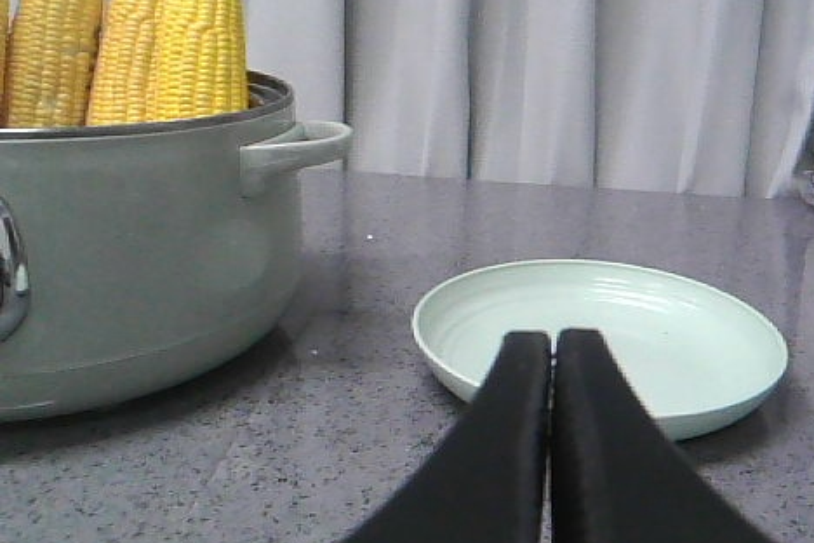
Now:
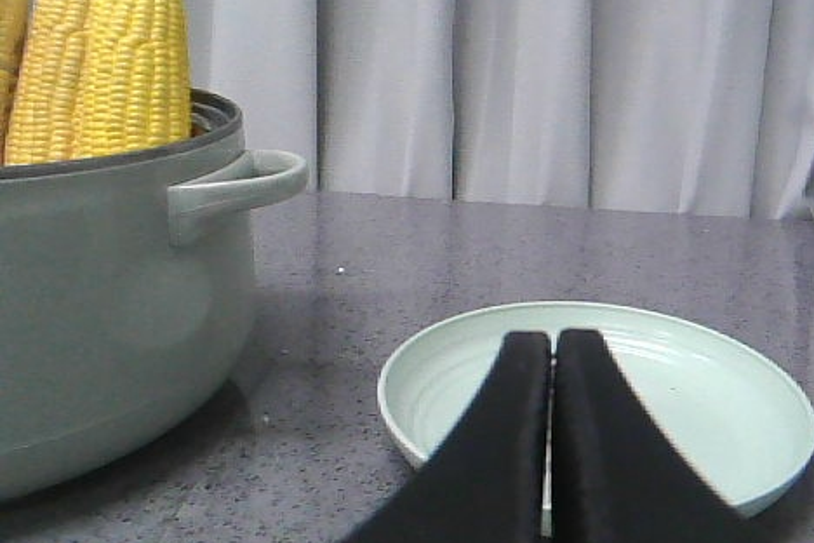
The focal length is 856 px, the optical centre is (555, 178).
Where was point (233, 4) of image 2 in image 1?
out of view
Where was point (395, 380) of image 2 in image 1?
[426, 318]
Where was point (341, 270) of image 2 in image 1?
[370, 237]
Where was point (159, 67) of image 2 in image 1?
[222, 49]
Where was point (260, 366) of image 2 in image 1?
[305, 312]
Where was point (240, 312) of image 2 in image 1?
[294, 259]
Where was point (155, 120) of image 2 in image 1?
[219, 95]
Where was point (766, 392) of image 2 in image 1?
[746, 332]
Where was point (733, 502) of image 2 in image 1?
[712, 410]
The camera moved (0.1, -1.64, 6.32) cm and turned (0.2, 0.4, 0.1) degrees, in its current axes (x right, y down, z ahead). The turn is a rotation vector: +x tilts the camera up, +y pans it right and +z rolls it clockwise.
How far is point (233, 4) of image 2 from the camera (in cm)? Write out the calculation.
Match in image 1: out of view, so can't triangulate
Depth by eye ~ 75.0 cm
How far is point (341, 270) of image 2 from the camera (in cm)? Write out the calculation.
Match in image 1: (370, 237)
Lens distortion: small
Without the rotation = (370, 237) rotated by (-0.2, -0.4, -0.1) degrees = (364, 240)
Disparity in y = 240 - 270 = -30 px
Pixels from centre = 240 - 178 = 62 px
Depth = (focal length * move down - pixels from centre * move ahead) / disparity = (856 * (-1.64) - 62 * 6.32) / (-30) = (-1403.84 - 391.84) / (-30) = -1795.68 / (-30) = 59.9 cm
